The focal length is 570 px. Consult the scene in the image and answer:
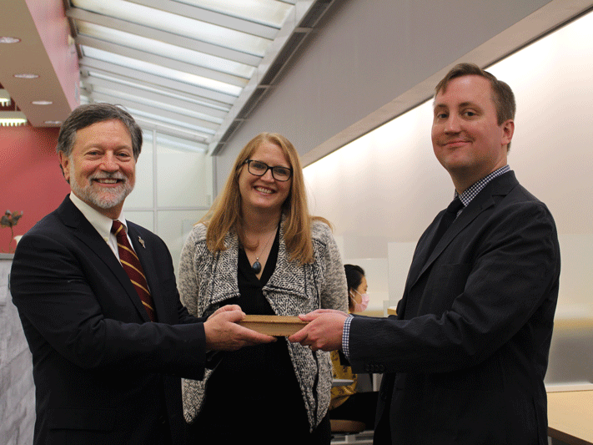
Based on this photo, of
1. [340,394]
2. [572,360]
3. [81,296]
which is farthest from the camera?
[340,394]

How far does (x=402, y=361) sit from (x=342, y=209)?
241 inches

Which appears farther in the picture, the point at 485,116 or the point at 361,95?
the point at 361,95

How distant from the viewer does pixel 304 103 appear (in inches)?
262

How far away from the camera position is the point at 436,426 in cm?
139

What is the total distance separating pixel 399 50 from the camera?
13.3 feet

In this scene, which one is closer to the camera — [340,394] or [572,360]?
[572,360]

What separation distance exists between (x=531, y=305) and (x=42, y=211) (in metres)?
9.40

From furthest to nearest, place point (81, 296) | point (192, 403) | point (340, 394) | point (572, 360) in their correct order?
point (340, 394) → point (572, 360) → point (192, 403) → point (81, 296)

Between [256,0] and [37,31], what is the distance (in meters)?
2.15

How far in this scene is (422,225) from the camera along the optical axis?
5.07 meters

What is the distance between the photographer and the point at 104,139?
161 centimetres

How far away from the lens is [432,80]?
3718 millimetres

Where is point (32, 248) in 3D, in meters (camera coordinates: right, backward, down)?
(-0.66, -1.41, 0.06)

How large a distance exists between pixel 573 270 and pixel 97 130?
240 cm

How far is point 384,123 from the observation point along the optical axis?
17.8ft

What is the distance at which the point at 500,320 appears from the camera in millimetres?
1297

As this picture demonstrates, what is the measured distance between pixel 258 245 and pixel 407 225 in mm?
3509

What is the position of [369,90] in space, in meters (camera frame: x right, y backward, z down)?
(0.60, -4.73, -1.10)

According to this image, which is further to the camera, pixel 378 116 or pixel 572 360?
pixel 378 116

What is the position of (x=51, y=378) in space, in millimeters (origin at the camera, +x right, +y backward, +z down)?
(-622, -1428, 395)

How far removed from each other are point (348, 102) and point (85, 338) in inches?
167

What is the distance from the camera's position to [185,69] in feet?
27.0
